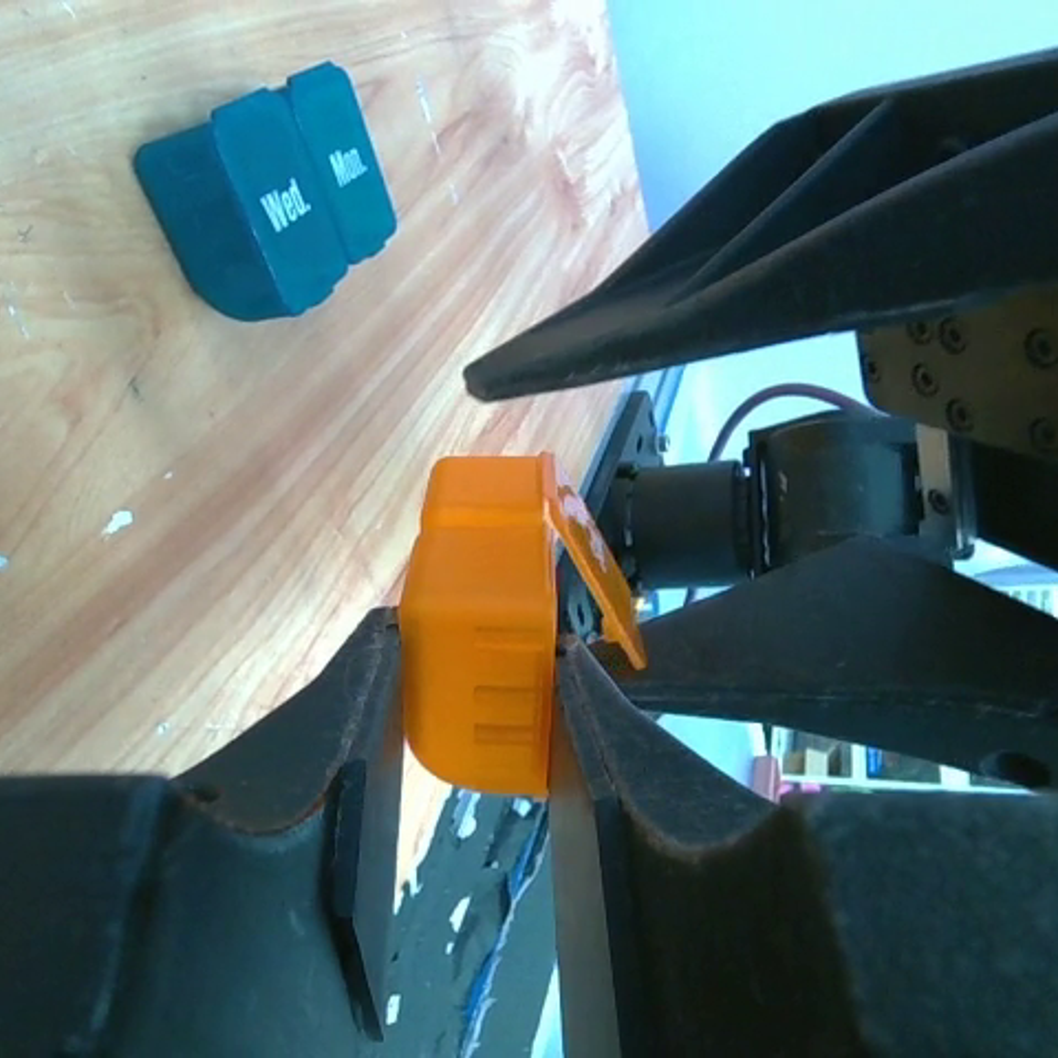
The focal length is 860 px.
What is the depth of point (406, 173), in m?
0.266
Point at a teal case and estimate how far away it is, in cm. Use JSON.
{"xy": [270, 188], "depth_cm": 16.6}
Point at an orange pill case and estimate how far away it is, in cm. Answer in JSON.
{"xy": [477, 640], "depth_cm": 12.3}
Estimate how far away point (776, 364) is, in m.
0.689
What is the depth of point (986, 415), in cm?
14.7
